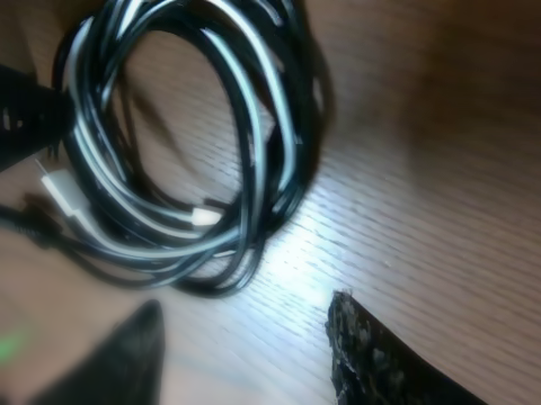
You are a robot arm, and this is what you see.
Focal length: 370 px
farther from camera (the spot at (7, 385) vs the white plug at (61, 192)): spot at (7, 385)
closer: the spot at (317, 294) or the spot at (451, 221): spot at (451, 221)
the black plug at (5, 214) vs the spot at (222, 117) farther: black plug at (5, 214)
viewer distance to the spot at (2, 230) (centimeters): 21.6
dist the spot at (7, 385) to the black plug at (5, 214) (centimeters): 20.9
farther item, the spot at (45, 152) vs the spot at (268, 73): spot at (45, 152)
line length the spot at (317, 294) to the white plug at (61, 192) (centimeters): 12.5
